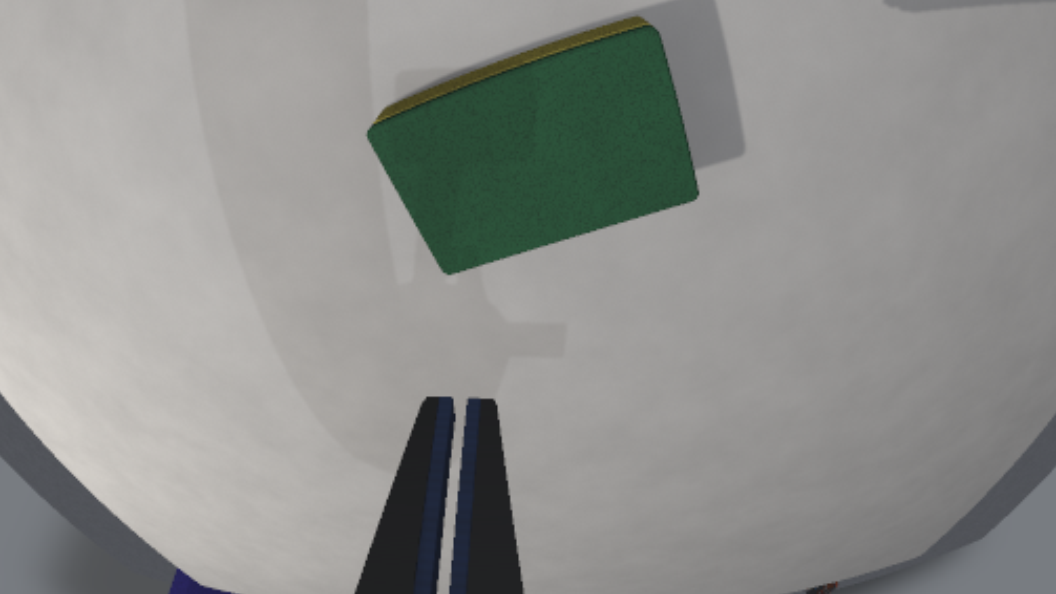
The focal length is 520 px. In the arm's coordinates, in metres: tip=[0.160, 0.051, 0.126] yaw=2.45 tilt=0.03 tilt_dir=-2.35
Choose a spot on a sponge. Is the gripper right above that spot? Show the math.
Sponge: at (540, 145)
Spot straight below the gripper: (493, 148)
Offset right in the picture: about 0.017 m
Offset up in the picture: about 0.001 m
Picture right, in the arm's axes = (cos(yaw), sin(yaw)) = (cos(2.45), sin(2.45)) = (-0.770, 0.638)
Picture up, in the arm's axes = (-sin(yaw), cos(yaw)) = (-0.638, -0.770)
Move = offset right * picture right + offset up * picture up = 0.017 * (-0.770, 0.638) + 0.001 * (-0.638, -0.770) = (-0.014, 0.010) m
Goal = tip + move = (0.160, 0.051) + (-0.014, 0.010) = (0.146, 0.061) m
Length of the move = sqrt((-0.014)^2 + 0.010^2) = 0.017 m
Lined up (within 0.02 m)? 0.017 < 0.02, so yes
